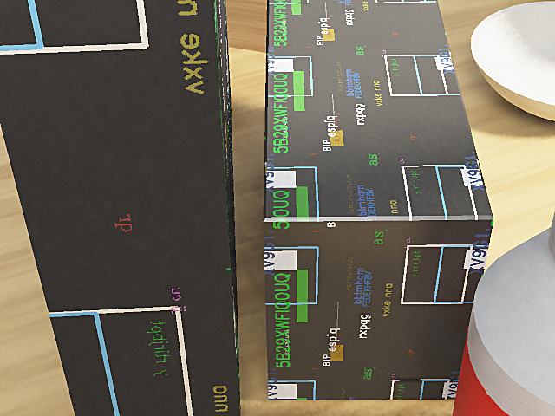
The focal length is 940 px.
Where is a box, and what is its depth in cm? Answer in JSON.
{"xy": [368, 203], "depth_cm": 24.6}
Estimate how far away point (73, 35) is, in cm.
18.9
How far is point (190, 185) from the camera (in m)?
0.217
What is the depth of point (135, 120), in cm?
20.4
